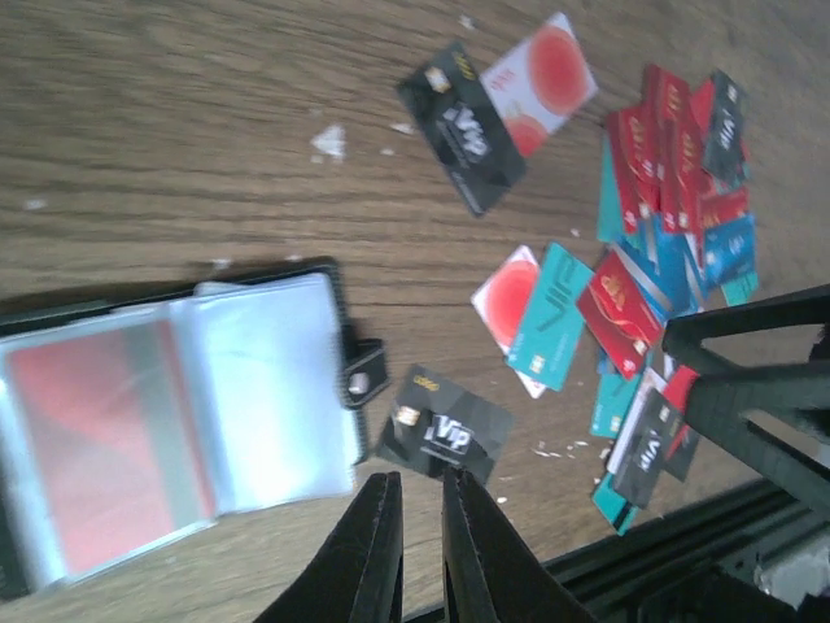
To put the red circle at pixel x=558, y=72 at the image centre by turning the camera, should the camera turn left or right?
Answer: Right
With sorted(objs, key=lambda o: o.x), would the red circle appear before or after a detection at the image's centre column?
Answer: After
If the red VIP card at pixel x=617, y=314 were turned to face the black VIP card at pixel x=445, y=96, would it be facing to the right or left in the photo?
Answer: Left
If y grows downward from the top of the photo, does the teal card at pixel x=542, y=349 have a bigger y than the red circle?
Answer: Yes
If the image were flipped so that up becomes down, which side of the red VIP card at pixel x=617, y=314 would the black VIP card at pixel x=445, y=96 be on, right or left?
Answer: Left
